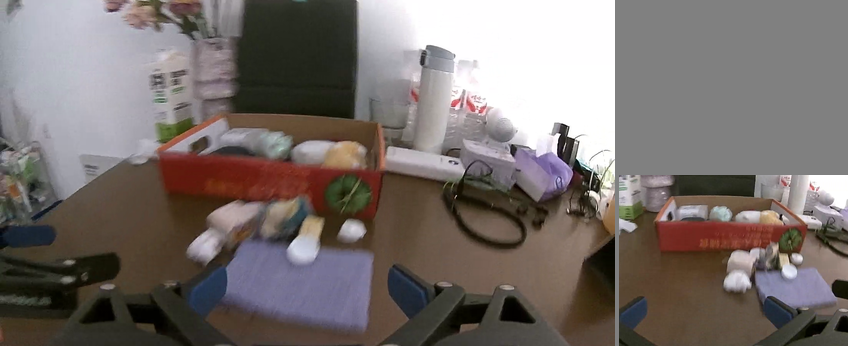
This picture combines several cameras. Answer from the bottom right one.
- 0.94 in of clearance, enough for the white crumpled wad seen at (x=736, y=282)?
a: No b: Yes
- a: No
- farther from camera: the folded purple cloth seen at (x=794, y=287) or the small white disc seen at (x=796, y=258)?
a: the folded purple cloth b: the small white disc
- b: the small white disc
